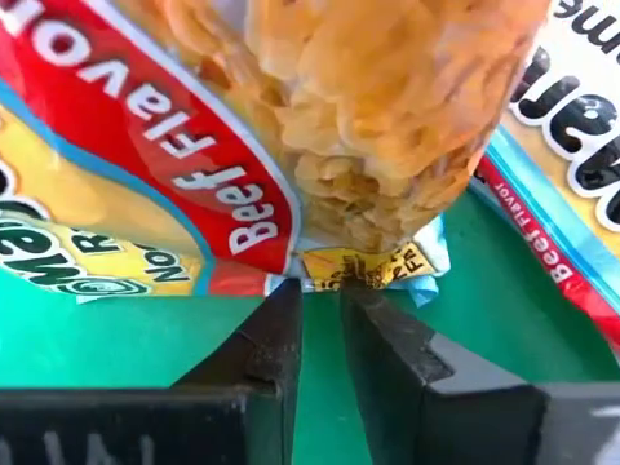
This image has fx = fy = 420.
Please report the distance between the lens and the beef-flavor packet at (371,116).
(A) 0.106 m
(B) 0.027 m
(C) 0.054 m
(D) 0.208 m
C
At what distance from the camera does the point at (593,154) appear?
(A) 0.080 m
(B) 0.042 m
(C) 0.022 m
(D) 0.154 m
A
What's the straight distance from the beef-flavor packet at (371,116) over to the point at (178,147)?
(A) 0.049 m
(B) 0.015 m
(C) 0.027 m
C
